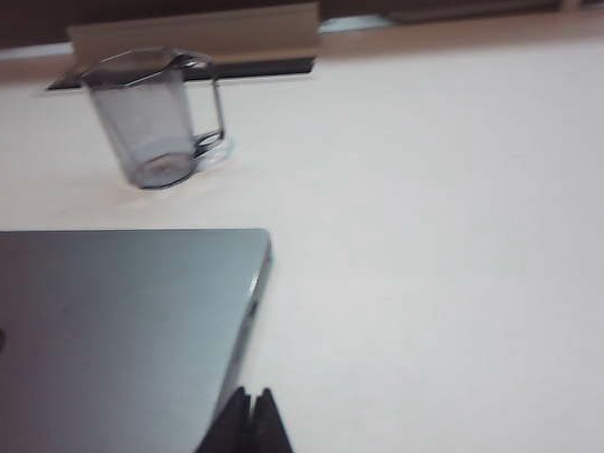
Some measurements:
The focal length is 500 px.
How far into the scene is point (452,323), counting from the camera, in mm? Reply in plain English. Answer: About 298 mm.
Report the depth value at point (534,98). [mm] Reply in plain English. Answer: 486 mm.
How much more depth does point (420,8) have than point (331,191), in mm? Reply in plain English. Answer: It's 238 mm deeper.
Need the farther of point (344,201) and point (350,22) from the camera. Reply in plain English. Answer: Point (350,22) is further.
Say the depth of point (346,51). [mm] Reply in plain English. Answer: The camera is 650 mm from point (346,51).
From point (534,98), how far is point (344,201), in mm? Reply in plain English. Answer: Roughly 232 mm.
